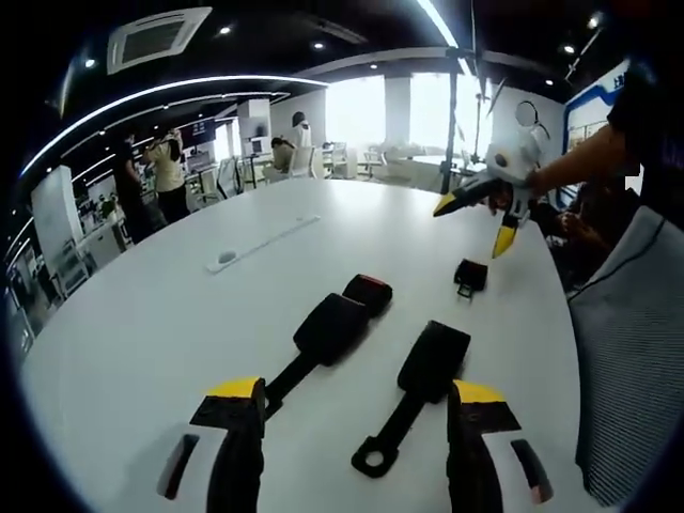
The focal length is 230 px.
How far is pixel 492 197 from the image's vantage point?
31.4 cm

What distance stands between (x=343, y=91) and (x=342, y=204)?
4476 millimetres

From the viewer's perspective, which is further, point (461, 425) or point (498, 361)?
point (498, 361)

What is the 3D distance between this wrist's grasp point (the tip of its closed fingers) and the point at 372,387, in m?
0.084

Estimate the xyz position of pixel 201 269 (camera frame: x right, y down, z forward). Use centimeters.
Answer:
(-27.0, -0.6, 33.5)

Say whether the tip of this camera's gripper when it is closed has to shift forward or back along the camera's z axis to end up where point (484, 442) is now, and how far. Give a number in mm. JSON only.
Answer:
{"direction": "back", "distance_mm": 66}

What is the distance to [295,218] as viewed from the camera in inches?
20.46

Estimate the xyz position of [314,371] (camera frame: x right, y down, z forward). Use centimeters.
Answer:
(-3.8, 9.3, 19.9)

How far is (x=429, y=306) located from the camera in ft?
0.890

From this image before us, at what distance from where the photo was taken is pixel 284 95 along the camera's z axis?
3897mm

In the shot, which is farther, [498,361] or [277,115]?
[277,115]

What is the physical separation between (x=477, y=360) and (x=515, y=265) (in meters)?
0.243

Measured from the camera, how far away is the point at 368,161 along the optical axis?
3316 mm

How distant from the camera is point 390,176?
291.0cm

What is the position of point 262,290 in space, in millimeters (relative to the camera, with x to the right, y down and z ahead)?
(-127, 23, 295)

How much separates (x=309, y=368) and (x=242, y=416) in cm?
13.8

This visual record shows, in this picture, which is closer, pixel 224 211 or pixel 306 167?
pixel 224 211

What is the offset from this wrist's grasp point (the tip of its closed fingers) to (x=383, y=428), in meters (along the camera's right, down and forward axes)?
(0.020, 0.066, 0.035)

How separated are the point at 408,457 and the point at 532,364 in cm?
17.2

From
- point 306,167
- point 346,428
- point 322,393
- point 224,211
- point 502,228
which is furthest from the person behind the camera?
point 306,167

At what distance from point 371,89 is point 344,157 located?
167.3 centimetres

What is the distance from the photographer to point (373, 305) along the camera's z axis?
10.13 inches

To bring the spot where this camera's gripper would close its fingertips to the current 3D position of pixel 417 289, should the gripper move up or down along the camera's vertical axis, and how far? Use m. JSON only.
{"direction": "up", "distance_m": 0.037}

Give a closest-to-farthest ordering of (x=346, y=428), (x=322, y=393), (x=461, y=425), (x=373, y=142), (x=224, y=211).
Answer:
(x=461, y=425) → (x=346, y=428) → (x=322, y=393) → (x=224, y=211) → (x=373, y=142)

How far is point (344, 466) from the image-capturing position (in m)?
0.125

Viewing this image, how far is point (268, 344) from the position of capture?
0.222 m

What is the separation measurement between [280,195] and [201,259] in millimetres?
430
